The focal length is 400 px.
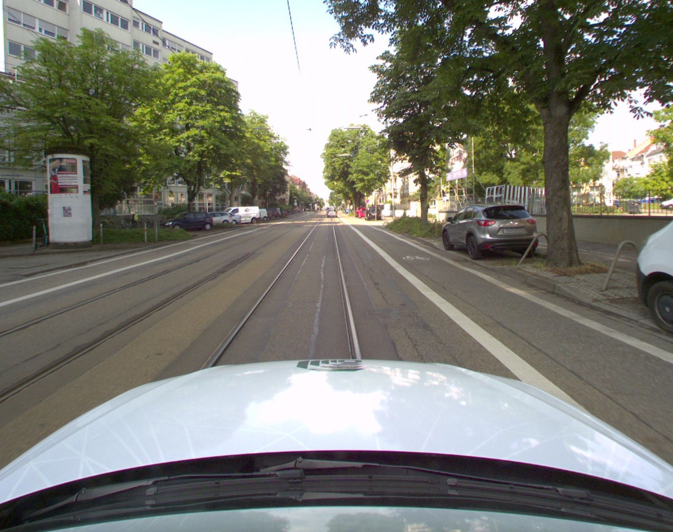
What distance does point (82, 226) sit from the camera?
17.0 m

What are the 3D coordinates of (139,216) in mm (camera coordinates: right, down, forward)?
(-19839, -4932, 38843)

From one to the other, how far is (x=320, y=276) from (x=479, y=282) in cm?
352

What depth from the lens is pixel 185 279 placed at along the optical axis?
9358 mm

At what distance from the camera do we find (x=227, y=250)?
1606 centimetres

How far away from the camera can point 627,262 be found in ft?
18.8

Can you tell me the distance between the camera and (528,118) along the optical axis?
30.6ft

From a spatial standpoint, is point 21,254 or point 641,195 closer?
point 641,195

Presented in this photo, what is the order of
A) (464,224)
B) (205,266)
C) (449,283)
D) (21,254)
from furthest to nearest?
(21,254) > (464,224) > (205,266) > (449,283)

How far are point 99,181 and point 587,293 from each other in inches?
727

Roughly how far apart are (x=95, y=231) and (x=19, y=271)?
250 inches

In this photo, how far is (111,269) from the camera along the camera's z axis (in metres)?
11.6

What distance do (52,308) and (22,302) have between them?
1.21 meters

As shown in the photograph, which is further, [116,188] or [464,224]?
[116,188]

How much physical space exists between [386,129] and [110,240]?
53.3ft

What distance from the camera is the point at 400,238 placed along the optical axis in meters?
21.9

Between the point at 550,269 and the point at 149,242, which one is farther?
the point at 149,242

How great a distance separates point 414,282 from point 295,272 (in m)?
3.04

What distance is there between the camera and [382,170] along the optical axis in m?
65.6

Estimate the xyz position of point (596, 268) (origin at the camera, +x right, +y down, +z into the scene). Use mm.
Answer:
(4075, 6, 6442)

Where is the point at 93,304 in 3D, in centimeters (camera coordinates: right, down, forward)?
(-429, 65, 699)

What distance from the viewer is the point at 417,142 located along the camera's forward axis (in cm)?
2239

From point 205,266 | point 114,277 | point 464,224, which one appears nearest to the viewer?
point 114,277
